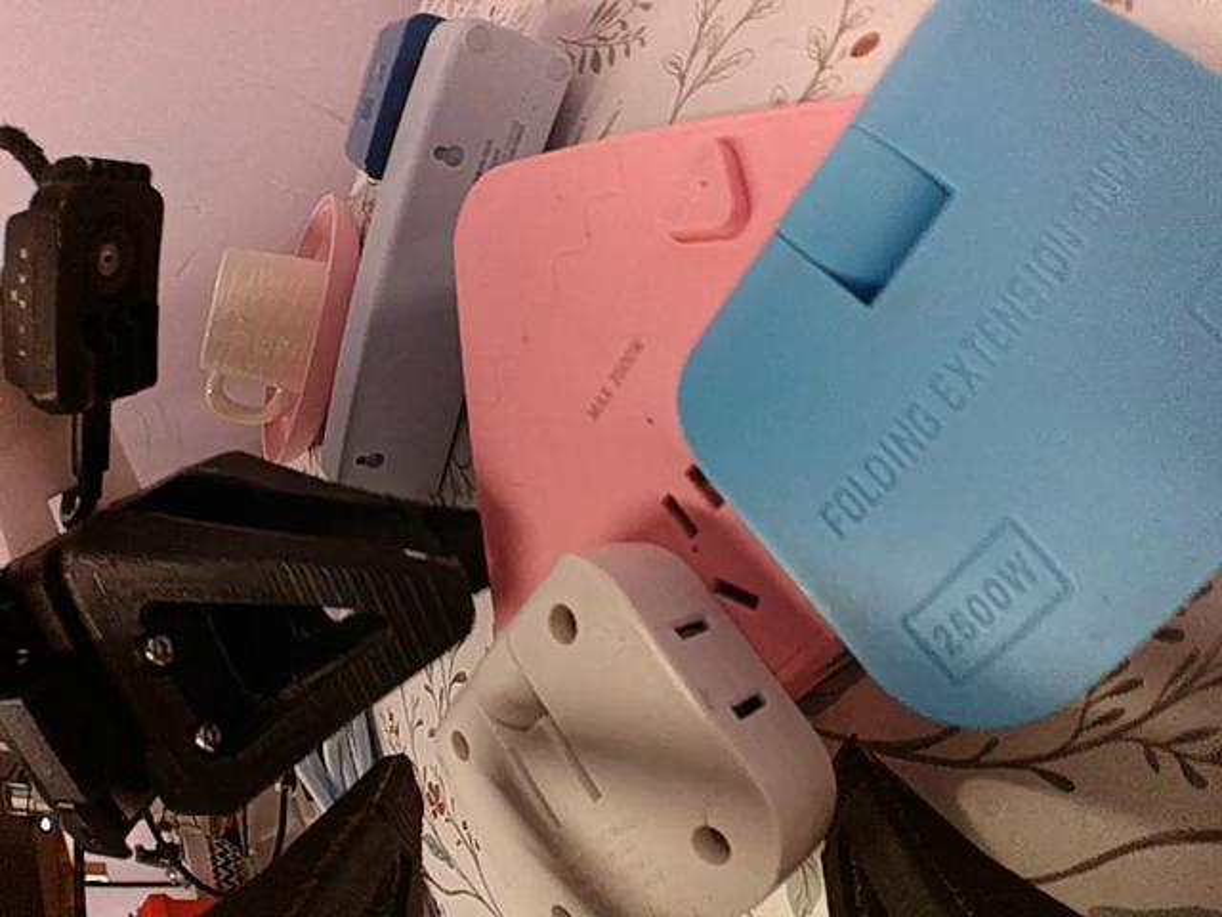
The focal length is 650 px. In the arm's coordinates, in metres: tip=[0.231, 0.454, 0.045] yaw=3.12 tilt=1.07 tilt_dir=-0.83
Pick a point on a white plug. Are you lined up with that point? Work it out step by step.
White plug: pixel (634, 768)
Going straight down, the gripper lands at: (623, 788)
Error right in the picture ~ 0.015 m
Error up in the picture ~ 0.007 m
Picture right, in the arm's axes = (cos(yaw), sin(yaw)) = (cos(3.12), sin(3.12)) = (-1.000, 0.022)
Picture up, in the arm's axes = (-sin(yaw), cos(yaw)) = (-0.022, -1.000)
Move = error right * picture right + error up * picture up = 0.015 * (-1.000, 0.022) + 0.007 * (-0.022, -1.000) = (-0.015, -0.007) m
New position = tip + move = (0.231, 0.454) + (-0.015, -0.007) = (0.216, 0.447) m
Distance to move = sqrt((-0.015)**2 + (-0.007)**2) = 0.017 m
Lined up (within 0.02 m)? 0.017 < 0.02, so yes
